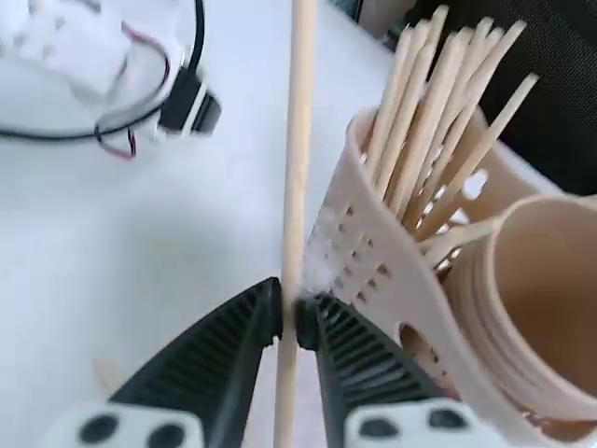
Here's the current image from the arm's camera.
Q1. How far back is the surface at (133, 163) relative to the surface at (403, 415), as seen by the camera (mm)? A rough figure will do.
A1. 304

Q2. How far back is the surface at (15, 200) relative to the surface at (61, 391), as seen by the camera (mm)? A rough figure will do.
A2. 66

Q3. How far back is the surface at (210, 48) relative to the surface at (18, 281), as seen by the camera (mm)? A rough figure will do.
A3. 169

